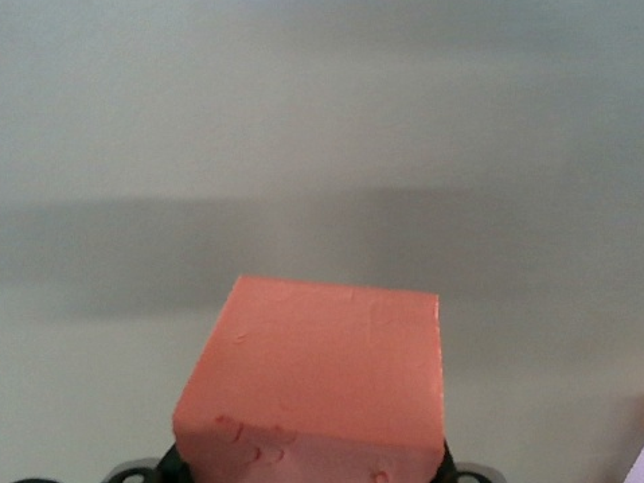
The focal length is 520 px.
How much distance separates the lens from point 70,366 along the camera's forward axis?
0.999 feet

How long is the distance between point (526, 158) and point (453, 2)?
87mm

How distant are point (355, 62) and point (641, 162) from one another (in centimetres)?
16.4

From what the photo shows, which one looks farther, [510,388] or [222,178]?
[510,388]

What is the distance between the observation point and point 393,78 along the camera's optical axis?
0.781 feet

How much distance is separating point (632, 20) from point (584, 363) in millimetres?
217

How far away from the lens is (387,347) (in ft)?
0.45

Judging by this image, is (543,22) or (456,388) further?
(456,388)

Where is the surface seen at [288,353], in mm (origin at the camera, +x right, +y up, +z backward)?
(-9, -29, -136)

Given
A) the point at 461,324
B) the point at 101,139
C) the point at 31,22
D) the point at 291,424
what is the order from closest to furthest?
the point at 291,424
the point at 31,22
the point at 101,139
the point at 461,324

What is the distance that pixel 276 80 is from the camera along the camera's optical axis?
0.769 feet

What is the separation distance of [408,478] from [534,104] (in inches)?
7.81

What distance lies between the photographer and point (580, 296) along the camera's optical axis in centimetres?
31.1

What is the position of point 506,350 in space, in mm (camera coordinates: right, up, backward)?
(119, -70, -329)

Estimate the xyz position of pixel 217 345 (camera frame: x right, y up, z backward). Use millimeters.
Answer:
(-28, -27, -139)

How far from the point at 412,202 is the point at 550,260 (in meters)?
0.10

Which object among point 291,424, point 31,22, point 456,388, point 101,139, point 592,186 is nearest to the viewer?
point 291,424

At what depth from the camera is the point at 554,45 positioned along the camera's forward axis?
0.23 metres

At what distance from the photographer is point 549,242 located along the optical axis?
0.29 metres

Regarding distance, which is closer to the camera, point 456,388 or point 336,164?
point 336,164

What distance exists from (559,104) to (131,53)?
19.9 cm

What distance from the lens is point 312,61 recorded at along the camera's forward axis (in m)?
0.23

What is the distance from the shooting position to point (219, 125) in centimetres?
24.3
